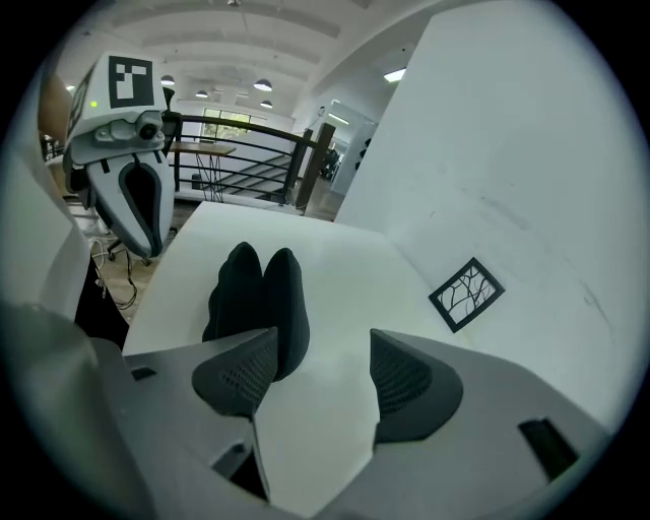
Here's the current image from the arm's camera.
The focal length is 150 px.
The spot at (456, 325) and the spot at (278, 116) differ in depth, and the closer of them is the spot at (456, 325).
The 3D distance between the spot at (355, 210) and the spot at (339, 252) comes to 18.3 inches.
Out of the spot at (339, 252) and the spot at (413, 213), closest to the camera is the spot at (339, 252).
As far as I can tell, the spot at (443, 239) is 14.1 inches from the camera.
Going straight from the spot at (456, 325) to the spot at (278, 116) covers 172.8 inches.
